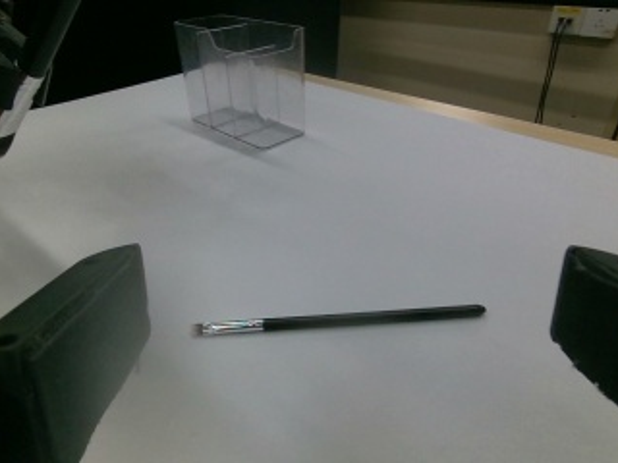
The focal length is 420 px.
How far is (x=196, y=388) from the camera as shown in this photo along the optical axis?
0.616 ft

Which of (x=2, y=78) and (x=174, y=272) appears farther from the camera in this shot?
(x=174, y=272)

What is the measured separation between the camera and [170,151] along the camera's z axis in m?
0.400

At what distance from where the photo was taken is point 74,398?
0.062 metres

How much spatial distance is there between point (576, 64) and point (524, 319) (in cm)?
134.2

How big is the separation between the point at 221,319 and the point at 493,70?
1451mm

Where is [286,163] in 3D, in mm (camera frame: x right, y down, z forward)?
(-20, -61, 373)

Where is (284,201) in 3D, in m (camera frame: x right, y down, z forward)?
(-0.018, -0.023, 0.318)

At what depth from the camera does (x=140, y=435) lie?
0.557 feet

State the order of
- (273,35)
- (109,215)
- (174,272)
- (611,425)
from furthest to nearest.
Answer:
(273,35) → (109,215) → (174,272) → (611,425)

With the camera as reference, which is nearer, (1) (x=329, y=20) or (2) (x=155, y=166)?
(2) (x=155, y=166)

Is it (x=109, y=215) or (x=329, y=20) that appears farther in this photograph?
(x=329, y=20)

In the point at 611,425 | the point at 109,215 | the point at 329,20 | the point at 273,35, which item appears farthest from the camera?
the point at 329,20

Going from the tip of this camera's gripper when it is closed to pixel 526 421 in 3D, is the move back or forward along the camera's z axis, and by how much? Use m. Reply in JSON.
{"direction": "forward", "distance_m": 0.057}

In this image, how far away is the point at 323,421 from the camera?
6.79 inches

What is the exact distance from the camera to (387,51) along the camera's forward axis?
157.3 centimetres

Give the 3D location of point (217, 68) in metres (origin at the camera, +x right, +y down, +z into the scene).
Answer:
(-0.085, -0.151, 0.388)

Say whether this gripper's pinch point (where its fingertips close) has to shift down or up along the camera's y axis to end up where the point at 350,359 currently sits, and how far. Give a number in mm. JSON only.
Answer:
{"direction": "down", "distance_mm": 54}

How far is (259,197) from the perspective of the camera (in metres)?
0.324

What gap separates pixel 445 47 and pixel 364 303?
1.454 meters

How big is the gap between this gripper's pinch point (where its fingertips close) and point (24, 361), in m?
0.075

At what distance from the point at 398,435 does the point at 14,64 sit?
9.19 inches

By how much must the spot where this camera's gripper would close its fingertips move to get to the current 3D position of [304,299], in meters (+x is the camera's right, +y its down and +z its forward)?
(-0.012, 0.031, 0.119)

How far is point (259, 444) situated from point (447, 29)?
1.541 meters

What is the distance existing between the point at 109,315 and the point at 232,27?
0.404 metres

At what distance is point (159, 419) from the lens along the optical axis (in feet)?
0.576

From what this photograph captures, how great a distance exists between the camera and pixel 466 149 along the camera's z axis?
386 mm
